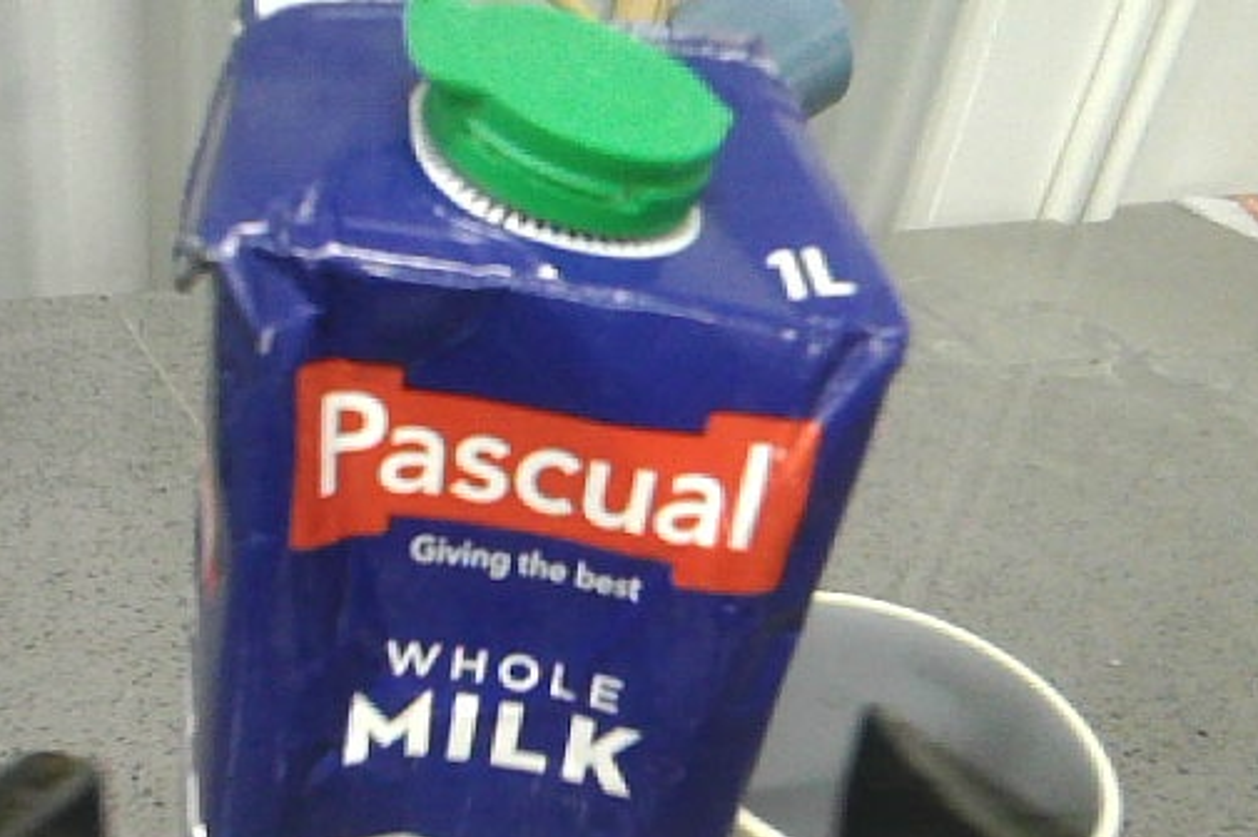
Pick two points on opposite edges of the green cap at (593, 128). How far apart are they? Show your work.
True span ~ 3.0 cm
Edges: (422, 71), (710, 167)
Apparent span = sqrt((710 - 422)**2 + (167 - 71)**2) = 304 px
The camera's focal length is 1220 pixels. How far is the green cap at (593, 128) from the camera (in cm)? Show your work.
Depth = focal length * true span / apparent span = 1220 * 3.0 / 304 = 12.0 cm
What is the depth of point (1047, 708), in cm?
23.2
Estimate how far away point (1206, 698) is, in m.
0.410
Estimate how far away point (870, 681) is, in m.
0.252
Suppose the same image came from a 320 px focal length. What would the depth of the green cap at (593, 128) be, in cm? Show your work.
Depth = focal length * true span / apparent span = 320 * 3.0 / 304 = 3.2 cm
